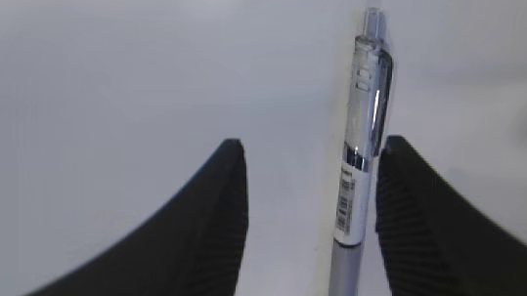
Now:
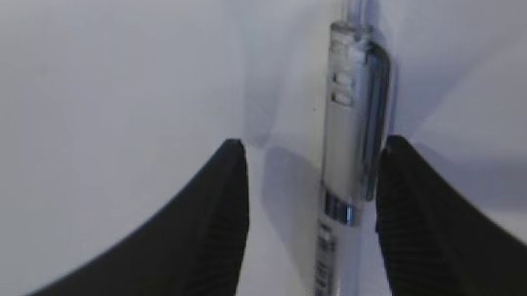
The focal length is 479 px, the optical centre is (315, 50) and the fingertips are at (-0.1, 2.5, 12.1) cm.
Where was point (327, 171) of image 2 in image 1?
[349, 134]
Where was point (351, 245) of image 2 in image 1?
[363, 185]
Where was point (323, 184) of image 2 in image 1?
[345, 143]
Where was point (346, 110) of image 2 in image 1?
[365, 93]
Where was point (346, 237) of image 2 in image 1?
[361, 179]
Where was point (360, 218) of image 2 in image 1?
[369, 167]
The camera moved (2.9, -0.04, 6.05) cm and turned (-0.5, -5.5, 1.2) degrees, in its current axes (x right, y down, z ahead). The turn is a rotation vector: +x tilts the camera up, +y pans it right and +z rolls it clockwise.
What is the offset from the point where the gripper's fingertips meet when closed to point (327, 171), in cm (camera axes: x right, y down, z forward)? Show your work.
Match in image 1: (349, 134)
Lens distortion: small
Without the rotation = (349, 134) rotated by (0.5, 5.5, -1.2) degrees = (397, 129)
Disparity in x = 397 - 327 = 70 px
Pixels from centre = 397 - 315 = 82 px
Depth = (focal length * move right - pixels from centre * move ahead) / disparity = (479 * 2.9 - 82 * 6.05) / 70 = (1389.1 - 496.1) / 70 = 893 / 70 = 12.8 cm
Right of the camera = (x - centre x) * depth / focal length = (327 - 315) * 12.8 / 479 = 0.3 cm
Down from the camera = (y - centre y) * depth / focal length = (171 - 50) * 12.8 / 479 = 3.2 cm
From the fingertips = (right, down, depth) - fingertips = (0.3, 3.2, 12.8) - (-0.1, 2.5, 12.1) = (0.4, 0.7, 0.7) cm
Between the fingers? yes
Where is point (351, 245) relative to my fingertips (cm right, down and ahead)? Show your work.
Match in image 1: (363, 185)
Lens distortion: small
Without the rotation = (363, 185) rotated by (0.5, 5.5, -1.2) degrees = (413, 181)
Disparity in y = 181 - 245 = -64 px
Pixels from centre = 181 - 50 = 131 px
Depth = (focal length * move down - pixels from centre * move ahead) / disparity = (479 * (-0.04) - 131 * 6.05) / (-64) = (-19.16 - 792.55) / (-64) = -811.71 / (-64) = 12.7 cm
Right of the camera = (x - centre x) * depth / focal length = (351 - 315) * 12.7 / 479 = 1.0 cm
Down from the camera = (y - centre y) * depth / focal length = (245 - 50) * 12.7 / 479 = 5.2 cm
From the fingertips = (right, down, depth) - fingertips = (1.0, 5.2, 12.7) - (-0.1, 2.5, 12.1) = (1.1, 2.7, 0.6) cm
Between the fingers? no
